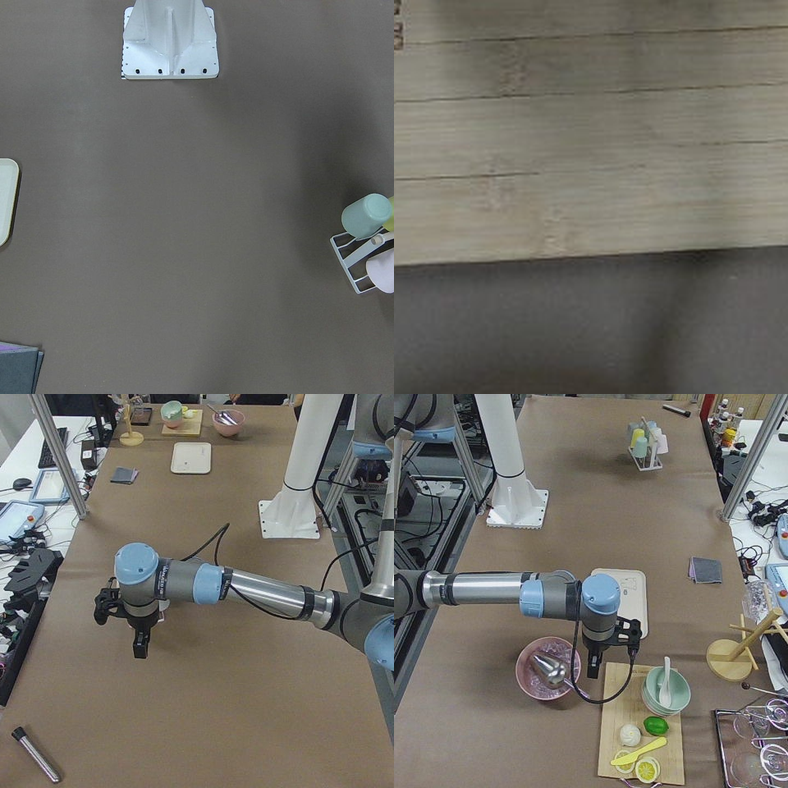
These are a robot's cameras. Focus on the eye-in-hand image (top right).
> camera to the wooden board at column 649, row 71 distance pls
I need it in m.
0.336
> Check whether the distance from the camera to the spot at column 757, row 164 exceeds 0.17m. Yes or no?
Yes.
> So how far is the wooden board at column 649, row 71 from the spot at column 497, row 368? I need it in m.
0.135
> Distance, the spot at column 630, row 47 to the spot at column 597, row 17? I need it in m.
0.017
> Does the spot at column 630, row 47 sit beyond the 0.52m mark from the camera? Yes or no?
No.
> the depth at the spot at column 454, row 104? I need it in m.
0.327
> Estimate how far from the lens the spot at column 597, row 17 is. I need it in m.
0.331
